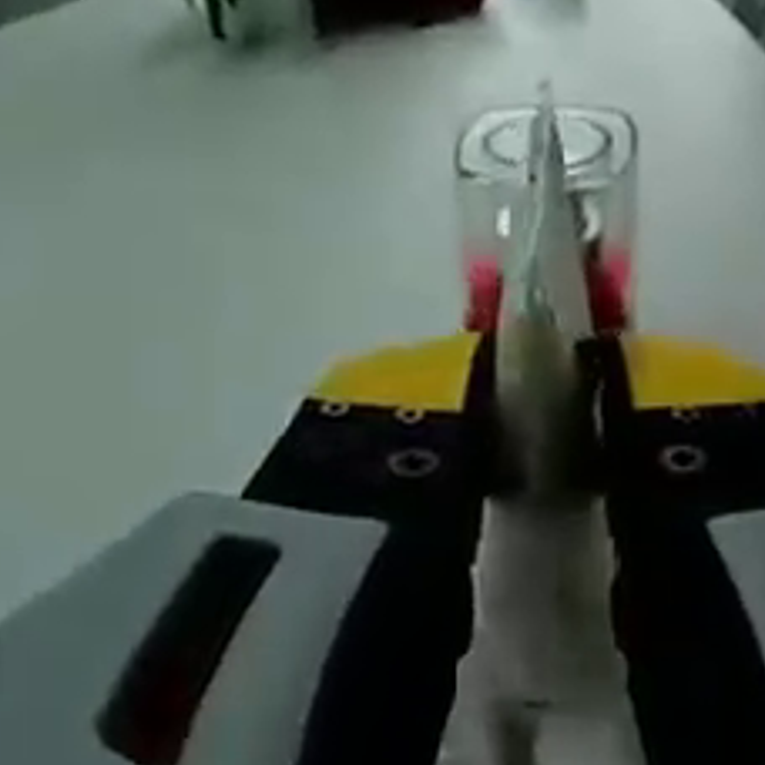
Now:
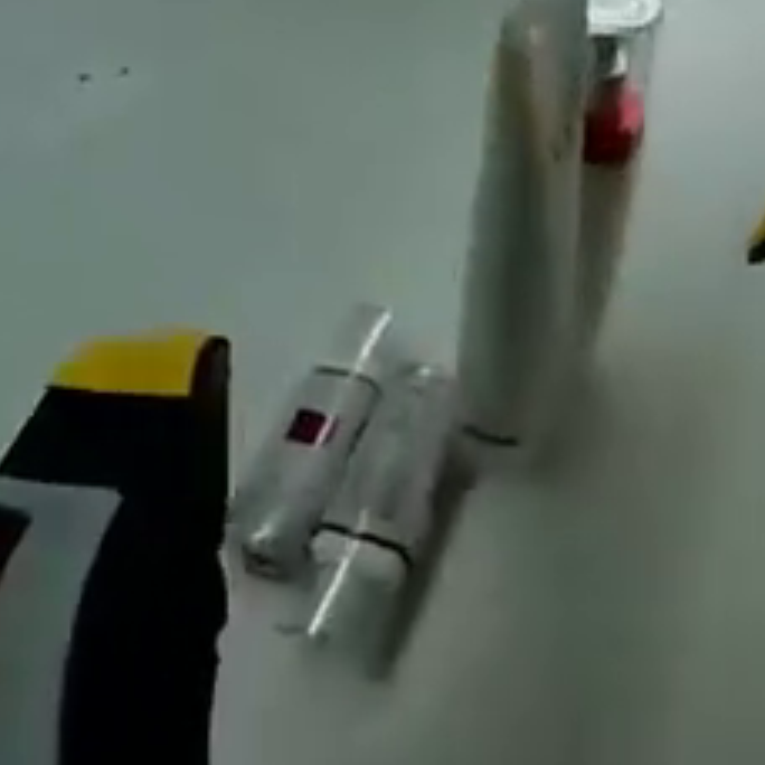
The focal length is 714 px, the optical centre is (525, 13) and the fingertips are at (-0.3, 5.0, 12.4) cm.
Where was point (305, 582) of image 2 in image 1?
out of view
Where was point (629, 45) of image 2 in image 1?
[600, 196]
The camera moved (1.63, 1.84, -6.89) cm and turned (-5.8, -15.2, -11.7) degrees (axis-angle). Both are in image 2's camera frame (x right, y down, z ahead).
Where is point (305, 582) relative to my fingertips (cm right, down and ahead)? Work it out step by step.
Same point in image 1: out of view, so can't triangulate
Depth ≈ 15.4 cm
Right of the camera ≈ -6.5 cm
Down from the camera ≈ 16.9 cm
Offset = (right, down, depth) − fingertips = (-6.5, 16.9, 15.4) − (-0.3, 5.0, 12.4) = (-6.2, 11.9, 3.0) cm
Between the fingers? no
